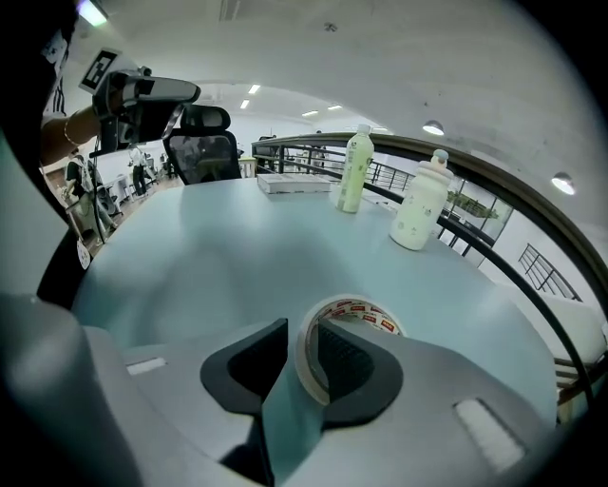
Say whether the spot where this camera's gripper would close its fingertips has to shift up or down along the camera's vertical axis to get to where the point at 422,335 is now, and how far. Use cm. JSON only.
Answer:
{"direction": "down", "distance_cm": 4.4}

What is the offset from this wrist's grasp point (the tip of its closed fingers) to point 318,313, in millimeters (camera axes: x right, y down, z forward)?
(20, 0, 2)

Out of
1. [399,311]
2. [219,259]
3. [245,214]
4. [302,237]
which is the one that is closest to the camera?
[399,311]

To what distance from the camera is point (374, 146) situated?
0.513 meters

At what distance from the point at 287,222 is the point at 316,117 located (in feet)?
25.341

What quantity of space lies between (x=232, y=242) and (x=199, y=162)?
2.236ft

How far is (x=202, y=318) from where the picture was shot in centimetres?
11.8

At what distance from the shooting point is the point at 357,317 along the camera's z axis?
0.135 meters

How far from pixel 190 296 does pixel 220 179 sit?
78.5cm

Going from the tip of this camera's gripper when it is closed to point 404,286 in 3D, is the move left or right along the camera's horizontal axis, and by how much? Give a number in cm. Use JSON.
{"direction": "right", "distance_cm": 15.0}

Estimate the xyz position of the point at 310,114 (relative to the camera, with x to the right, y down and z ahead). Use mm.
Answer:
(337, -6118, 5253)

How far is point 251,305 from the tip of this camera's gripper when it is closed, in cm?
5.8

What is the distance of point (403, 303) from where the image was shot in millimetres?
151

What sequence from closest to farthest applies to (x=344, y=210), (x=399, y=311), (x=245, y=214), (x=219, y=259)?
(x=399, y=311), (x=219, y=259), (x=245, y=214), (x=344, y=210)

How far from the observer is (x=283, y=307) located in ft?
0.465

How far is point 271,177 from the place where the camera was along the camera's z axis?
512mm

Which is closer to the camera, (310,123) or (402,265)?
(402,265)

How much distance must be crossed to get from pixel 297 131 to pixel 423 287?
7.756m

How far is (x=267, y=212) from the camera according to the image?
1.080ft

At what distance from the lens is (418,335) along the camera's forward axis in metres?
0.117

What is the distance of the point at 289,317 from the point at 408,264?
0.217 m

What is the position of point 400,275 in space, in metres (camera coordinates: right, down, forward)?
(0.149, 0.043, 0.193)

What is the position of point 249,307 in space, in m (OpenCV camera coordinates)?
(-0.055, 0.063, 0.137)

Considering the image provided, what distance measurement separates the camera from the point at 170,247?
0.196 metres

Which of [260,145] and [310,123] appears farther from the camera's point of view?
[310,123]

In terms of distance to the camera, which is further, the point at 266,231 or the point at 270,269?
the point at 266,231

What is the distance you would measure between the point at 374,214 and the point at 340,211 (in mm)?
114
